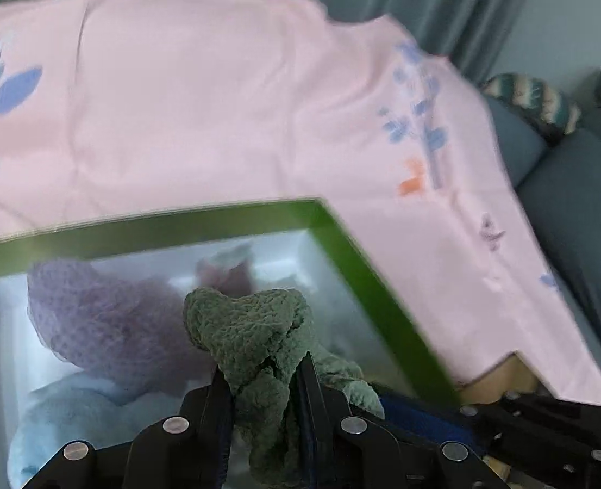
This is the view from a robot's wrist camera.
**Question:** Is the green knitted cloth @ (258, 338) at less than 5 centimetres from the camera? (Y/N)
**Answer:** N

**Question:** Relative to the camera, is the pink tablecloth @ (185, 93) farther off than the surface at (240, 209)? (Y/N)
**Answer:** Y

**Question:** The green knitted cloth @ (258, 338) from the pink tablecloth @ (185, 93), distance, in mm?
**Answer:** about 309 millimetres

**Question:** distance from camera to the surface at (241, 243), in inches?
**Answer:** about 10.1 inches

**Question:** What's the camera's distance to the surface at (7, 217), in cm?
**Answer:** about 21.6 centimetres

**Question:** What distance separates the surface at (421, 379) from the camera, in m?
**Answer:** about 0.192 metres

